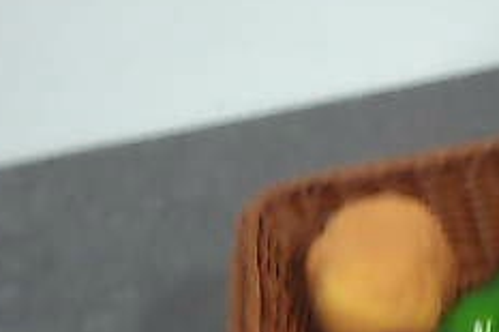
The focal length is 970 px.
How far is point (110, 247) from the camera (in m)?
0.586
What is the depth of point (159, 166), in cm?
68.9
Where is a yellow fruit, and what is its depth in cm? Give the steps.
Position in the image: (382, 260)
Edges: (309, 283), (452, 253)
Size in pixels = √((452 − 309)² + (283 − 253)²) = 146 px
Real size ≈ 6.3 cm
Depth = focal length × real size ÷ size in pixels = 970 × 6.3 ÷ 146 = 41.9 cm
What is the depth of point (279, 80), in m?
0.726
